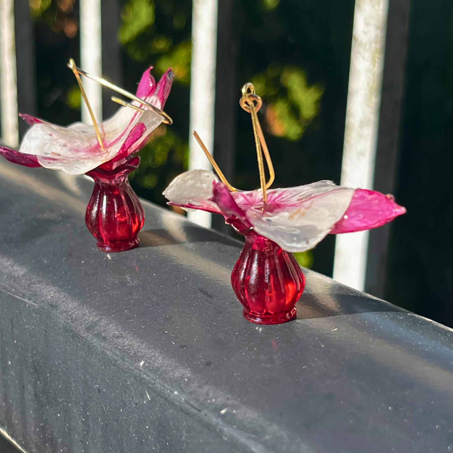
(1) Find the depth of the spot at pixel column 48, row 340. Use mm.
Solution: 150 mm
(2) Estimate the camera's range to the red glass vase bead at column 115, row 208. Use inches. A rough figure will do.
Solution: 6 in
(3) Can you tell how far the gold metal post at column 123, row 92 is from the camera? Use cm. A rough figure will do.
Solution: 14 cm
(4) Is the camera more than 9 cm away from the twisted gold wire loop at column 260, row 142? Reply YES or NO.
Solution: YES
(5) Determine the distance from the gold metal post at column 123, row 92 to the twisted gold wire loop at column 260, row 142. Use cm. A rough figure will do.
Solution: 2 cm
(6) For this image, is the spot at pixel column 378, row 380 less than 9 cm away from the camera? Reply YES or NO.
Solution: NO
